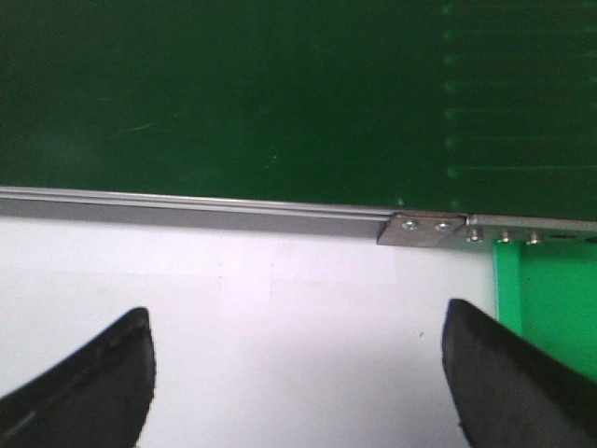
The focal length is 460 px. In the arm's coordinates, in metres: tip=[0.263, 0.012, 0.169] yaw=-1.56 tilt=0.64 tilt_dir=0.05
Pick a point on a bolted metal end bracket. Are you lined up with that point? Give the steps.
Bolted metal end bracket: pixel (417, 229)
Where the gripper would land if it went straight down: (314, 343)
Error right in the image ≈ 0.056 m
Error up in the image ≈ 0.056 m
Image right, in the arm's axes = (cos(yaw), sin(yaw)) = (cos(-1.56), sin(-1.56)) = (0.011, -1.000)
Image up, in the arm's axes = (-sin(yaw), cos(yaw)) = (1.000, 0.011)
Move = error right × image right + error up × image up = 0.056 × (0.011, -1.000) + 0.056 × (1.000, 0.011) = (0.057, -0.055) m
New position = tip + move = (0.263, 0.012) + (0.057, -0.055) = (0.320, -0.043) m
Distance to move = √(0.057² + (-0.055)²) = 0.079 m
Lined up (within 0.02 m)? 0.079 ≥ 0.02, so no
